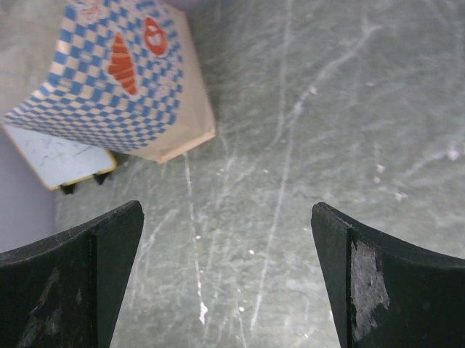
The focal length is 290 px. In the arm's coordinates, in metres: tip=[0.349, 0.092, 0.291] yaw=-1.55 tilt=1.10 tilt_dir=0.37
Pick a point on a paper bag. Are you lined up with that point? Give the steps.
Paper bag: at (121, 90)
Where the gripper would land if it went straight down: (351, 204)
Gap right in the picture ≈ -0.227 m
Gap up in the picture ≈ 0.142 m
Picture right, in the arm's axes = (cos(yaw), sin(yaw)) = (cos(-1.55), sin(-1.55)) = (0.021, -1.000)
Picture up, in the arm's axes = (-sin(yaw), cos(yaw)) = (1.000, 0.021)
Move = gap right × picture right + gap up × picture up = -0.227 × (0.021, -1.000) + 0.142 × (1.000, 0.021) = (0.137, 0.230) m
Target = tip + move = (0.349, 0.092) + (0.137, 0.230) = (0.486, 0.322) m
Distance to move = √(0.137² + 0.230²) = 0.268 m
Lined up (within 0.02 m)? 0.268 ≥ 0.02, so no
